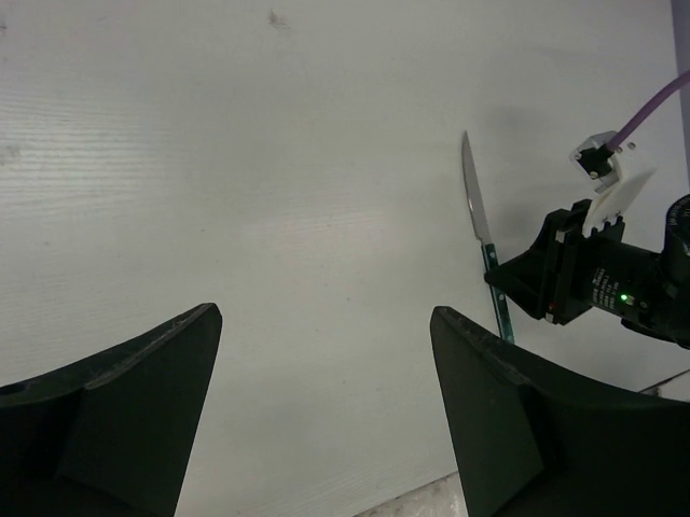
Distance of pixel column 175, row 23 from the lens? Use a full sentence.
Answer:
From the lens, pixel column 175, row 23 is about 31.8 centimetres away.
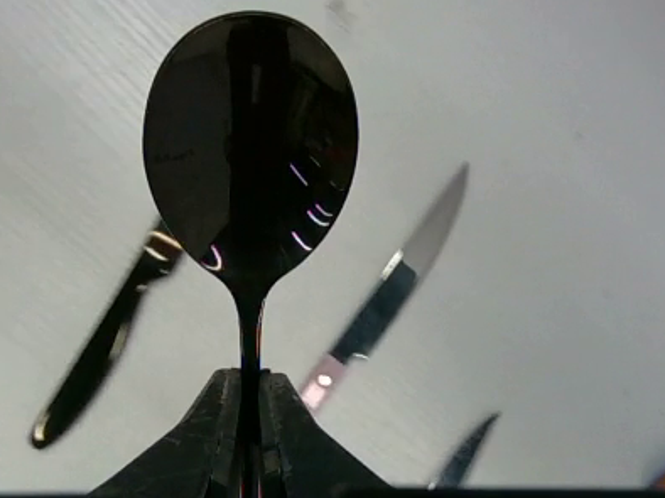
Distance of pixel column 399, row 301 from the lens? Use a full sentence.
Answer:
From the lens, pixel column 399, row 301 is about 33.8 centimetres away.
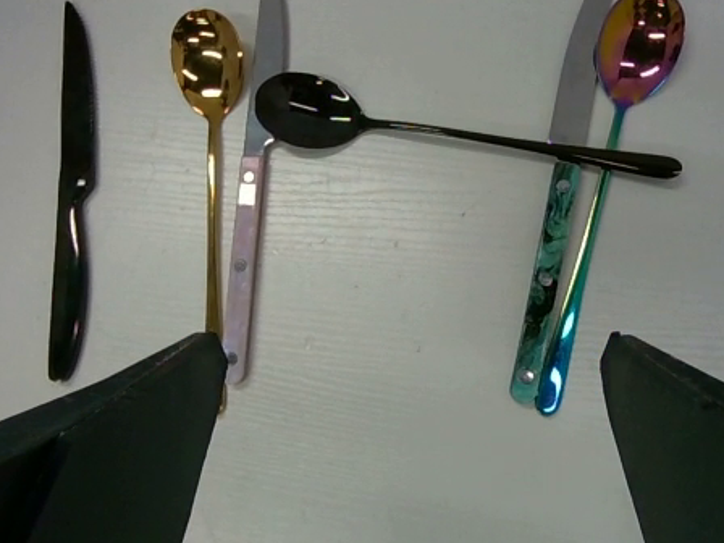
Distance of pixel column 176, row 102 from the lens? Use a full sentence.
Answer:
From the lens, pixel column 176, row 102 is about 35.0 centimetres away.
